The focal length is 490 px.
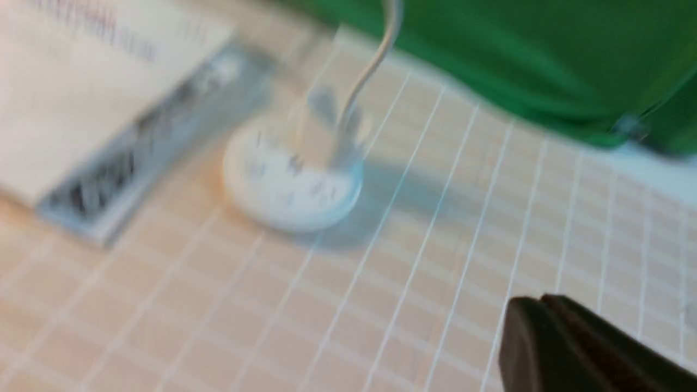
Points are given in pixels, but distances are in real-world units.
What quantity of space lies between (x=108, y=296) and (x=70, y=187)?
0.101 metres

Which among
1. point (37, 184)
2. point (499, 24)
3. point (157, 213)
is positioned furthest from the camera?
point (499, 24)

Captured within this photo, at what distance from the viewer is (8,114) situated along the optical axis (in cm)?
37.7

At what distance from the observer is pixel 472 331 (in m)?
0.453

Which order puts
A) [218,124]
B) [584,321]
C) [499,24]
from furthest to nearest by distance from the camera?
[499,24] → [218,124] → [584,321]

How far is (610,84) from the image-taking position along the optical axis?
0.575m

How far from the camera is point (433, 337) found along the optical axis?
0.440 meters

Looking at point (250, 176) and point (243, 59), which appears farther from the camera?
point (243, 59)

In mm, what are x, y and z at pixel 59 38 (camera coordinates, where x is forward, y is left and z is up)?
(424, 248, 140)

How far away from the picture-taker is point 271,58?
0.536m

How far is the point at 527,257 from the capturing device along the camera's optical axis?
50.5 centimetres

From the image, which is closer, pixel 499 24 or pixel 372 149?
pixel 372 149

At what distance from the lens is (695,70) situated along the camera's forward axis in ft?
1.725

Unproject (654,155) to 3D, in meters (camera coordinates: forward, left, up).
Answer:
(0.630, -0.388, 0.058)

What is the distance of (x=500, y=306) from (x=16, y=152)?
1.396ft

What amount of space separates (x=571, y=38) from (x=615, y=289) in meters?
0.276

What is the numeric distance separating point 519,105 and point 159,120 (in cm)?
41.0

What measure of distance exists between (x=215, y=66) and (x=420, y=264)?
0.290m

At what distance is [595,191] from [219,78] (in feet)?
1.435

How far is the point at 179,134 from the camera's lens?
46.2 centimetres

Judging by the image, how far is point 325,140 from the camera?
1.489 feet

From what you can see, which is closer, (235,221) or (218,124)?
(235,221)

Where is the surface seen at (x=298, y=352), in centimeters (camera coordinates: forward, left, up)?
(40.2, 4.1, -12.3)
